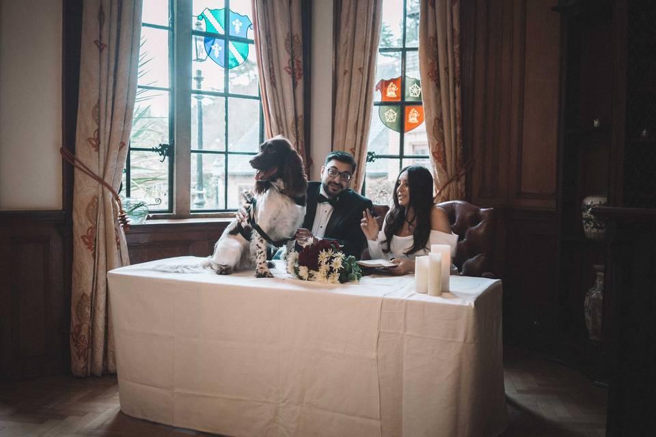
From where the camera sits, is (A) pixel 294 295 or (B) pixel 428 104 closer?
(A) pixel 294 295

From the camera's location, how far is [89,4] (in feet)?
10.4

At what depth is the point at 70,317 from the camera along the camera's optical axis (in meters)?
3.22

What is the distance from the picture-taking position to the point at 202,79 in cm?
385

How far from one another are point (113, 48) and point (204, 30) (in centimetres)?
82

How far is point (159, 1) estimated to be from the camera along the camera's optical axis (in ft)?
12.1

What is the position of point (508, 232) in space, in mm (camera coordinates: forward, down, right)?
(3881, 105, 1349)

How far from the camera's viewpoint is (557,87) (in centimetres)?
365

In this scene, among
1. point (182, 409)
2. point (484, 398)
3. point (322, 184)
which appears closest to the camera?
point (484, 398)

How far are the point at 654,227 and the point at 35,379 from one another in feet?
10.8

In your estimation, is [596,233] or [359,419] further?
[596,233]

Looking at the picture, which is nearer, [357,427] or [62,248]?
[357,427]

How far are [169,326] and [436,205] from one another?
1609mm

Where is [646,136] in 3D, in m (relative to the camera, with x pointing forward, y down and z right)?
(2.92, -0.46, 1.79)

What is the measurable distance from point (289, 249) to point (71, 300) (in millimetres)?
1567

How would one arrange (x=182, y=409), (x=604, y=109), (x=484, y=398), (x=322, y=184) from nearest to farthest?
1. (x=484, y=398)
2. (x=182, y=409)
3. (x=322, y=184)
4. (x=604, y=109)

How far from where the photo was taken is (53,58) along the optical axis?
3139 mm

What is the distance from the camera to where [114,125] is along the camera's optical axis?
3.24 metres

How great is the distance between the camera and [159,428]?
242cm

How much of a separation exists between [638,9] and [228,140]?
2768 mm

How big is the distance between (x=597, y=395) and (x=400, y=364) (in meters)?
1.58

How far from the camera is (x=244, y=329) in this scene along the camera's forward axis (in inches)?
87.9

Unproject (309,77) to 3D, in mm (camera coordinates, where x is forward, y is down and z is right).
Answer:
(4082, -1108, -148)
